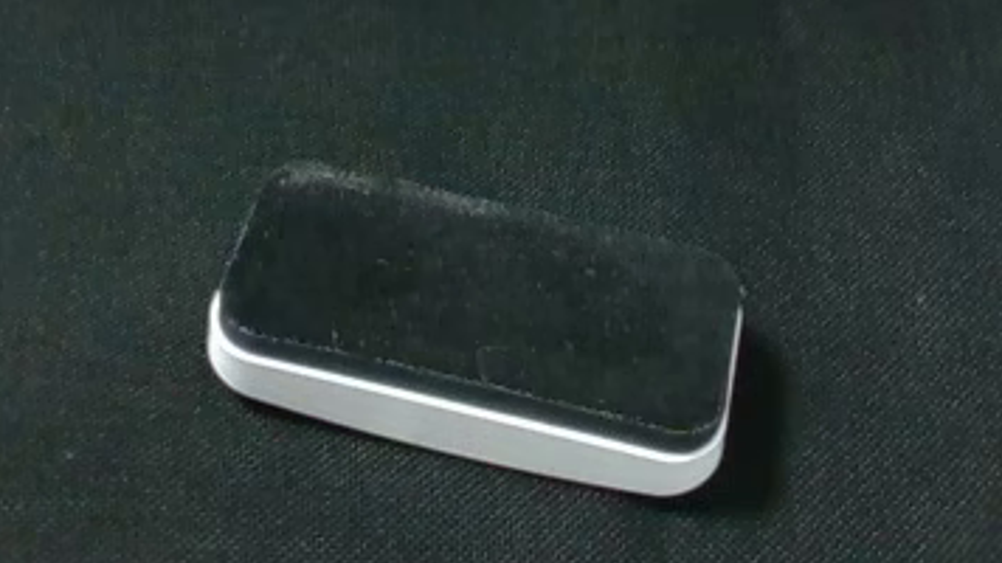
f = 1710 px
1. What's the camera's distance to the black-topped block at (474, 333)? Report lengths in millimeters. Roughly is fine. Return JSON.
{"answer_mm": 406}
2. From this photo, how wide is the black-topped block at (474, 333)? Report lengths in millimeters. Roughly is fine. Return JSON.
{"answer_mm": 61}
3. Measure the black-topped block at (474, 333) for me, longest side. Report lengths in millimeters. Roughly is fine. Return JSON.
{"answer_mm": 123}
